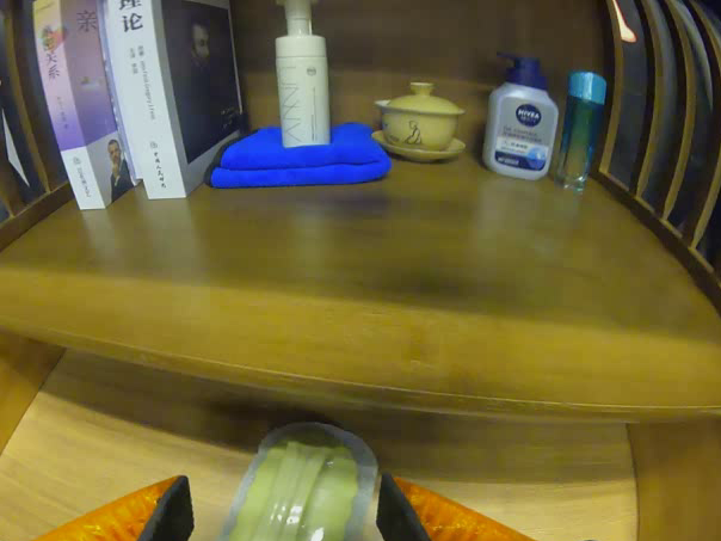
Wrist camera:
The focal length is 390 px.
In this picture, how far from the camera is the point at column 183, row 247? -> Its depth is about 21 cm.
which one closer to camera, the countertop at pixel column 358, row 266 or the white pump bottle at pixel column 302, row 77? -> The countertop.
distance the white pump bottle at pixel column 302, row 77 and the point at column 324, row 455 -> Estimated: 31 cm.
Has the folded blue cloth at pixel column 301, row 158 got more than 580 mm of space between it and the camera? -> no
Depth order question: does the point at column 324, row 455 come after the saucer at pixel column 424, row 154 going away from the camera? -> no
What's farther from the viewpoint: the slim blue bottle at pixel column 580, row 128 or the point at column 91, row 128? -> The slim blue bottle at pixel column 580, row 128 sits farther back.
